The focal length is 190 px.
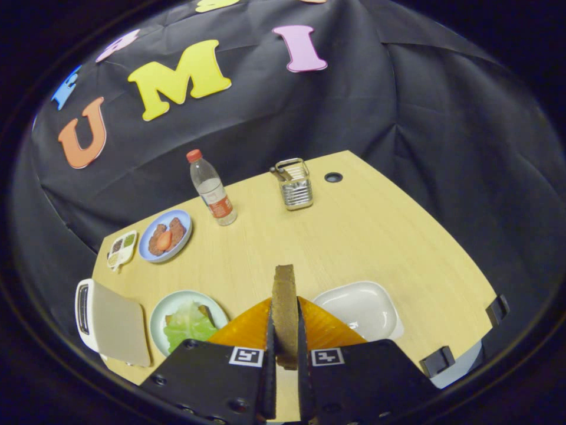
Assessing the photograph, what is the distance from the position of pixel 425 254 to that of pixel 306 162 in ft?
1.775

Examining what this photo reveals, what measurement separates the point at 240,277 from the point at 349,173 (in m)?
0.480

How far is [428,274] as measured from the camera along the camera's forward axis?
0.257m

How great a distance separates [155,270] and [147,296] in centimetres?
9.3

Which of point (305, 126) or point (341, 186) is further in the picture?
point (305, 126)

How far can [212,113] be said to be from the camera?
572 millimetres

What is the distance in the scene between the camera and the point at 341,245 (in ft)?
1.215

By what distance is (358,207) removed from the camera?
17.67 inches

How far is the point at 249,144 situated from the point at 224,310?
2.122 ft

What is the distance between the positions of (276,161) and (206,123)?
1.125ft

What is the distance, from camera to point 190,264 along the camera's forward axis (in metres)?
0.403

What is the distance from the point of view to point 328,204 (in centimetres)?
48.0

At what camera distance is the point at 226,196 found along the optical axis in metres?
0.454

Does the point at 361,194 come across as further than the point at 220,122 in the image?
No

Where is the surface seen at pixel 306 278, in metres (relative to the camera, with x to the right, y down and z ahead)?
(0.043, 0.139, 0.327)

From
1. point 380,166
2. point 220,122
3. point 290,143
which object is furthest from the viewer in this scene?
point 380,166

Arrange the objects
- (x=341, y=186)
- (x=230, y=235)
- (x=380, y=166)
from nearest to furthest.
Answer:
(x=230, y=235) < (x=341, y=186) < (x=380, y=166)

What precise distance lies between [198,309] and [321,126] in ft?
2.692

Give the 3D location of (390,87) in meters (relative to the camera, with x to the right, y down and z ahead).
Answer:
(0.494, -0.680, 0.581)

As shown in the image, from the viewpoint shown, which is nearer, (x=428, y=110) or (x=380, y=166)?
(x=428, y=110)

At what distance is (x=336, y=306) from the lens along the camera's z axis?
266mm

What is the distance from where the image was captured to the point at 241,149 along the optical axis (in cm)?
69.4

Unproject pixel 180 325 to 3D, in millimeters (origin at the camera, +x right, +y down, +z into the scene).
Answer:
(-196, 239, 251)
